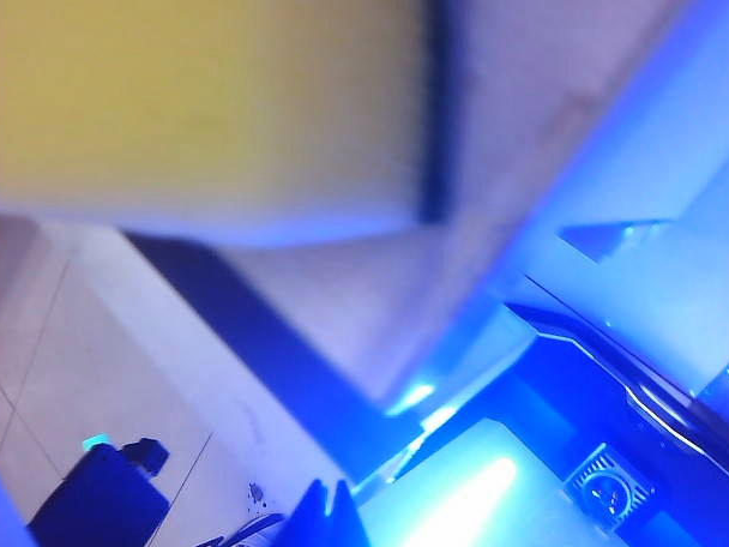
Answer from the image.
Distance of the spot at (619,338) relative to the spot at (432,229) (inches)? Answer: 29.8 in
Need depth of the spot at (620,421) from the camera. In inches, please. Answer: 26.5 in
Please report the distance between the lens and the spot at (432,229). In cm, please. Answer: 6.8 cm
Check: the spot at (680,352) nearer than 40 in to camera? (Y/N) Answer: Y
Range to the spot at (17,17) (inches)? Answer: 2.2 in
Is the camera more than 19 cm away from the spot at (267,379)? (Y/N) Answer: N
